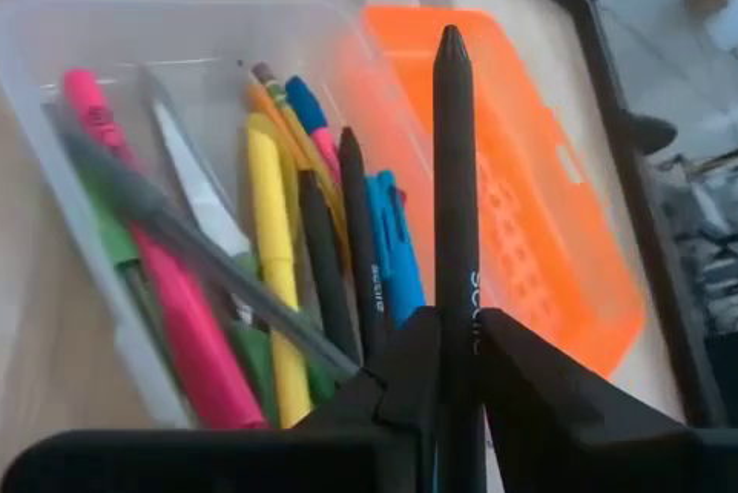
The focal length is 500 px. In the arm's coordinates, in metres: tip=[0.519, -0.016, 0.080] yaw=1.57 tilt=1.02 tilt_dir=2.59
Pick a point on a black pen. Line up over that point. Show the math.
Black pen: at (451, 208)
Where the gripper would land: (298, 374)
Gap right in the image ≈ -0.013 m (measured parallel to the ground, though from here the point appears right of the landing spot)
Gap up in the image ≈ 0.021 m
Image right, in the arm's axes = (cos(yaw), sin(yaw)) = (cos(1.57), sin(1.57)) = (0.001, 1.000)
Image up, in the arm's axes = (-sin(yaw), cos(yaw)) = (-1.000, 0.001)
Move = gap right × image right + gap up × image up = -0.013 × (0.001, 1.000) + 0.021 × (-1.000, 0.001) = (-0.021, -0.013) m
New position = tip + move = (0.519, -0.016) + (-0.021, -0.013) = (0.498, -0.029) m
Length of the move = √((-0.021)² + (-0.013)²) = 0.025 m
Lined up already (within 0.02 m)? 0.025 ≥ 0.02, so no
